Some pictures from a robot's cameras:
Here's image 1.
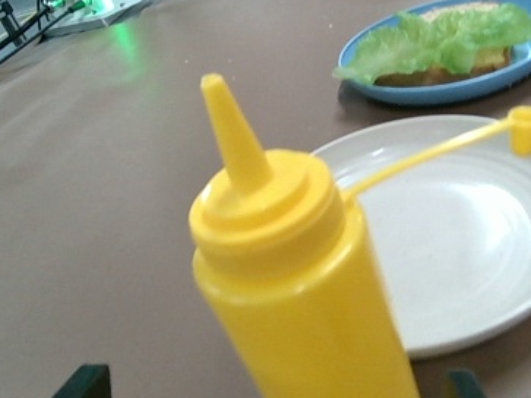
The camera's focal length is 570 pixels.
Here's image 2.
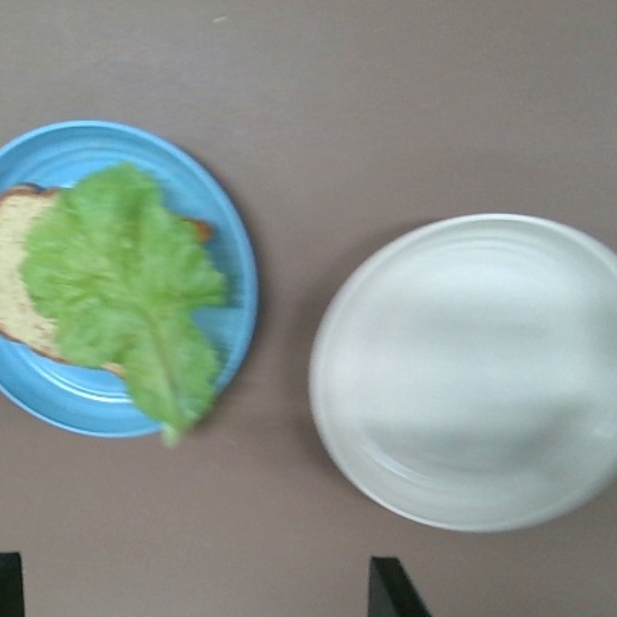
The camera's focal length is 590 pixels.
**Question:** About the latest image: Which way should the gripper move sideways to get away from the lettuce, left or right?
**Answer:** right

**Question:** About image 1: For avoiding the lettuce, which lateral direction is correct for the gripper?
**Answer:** left

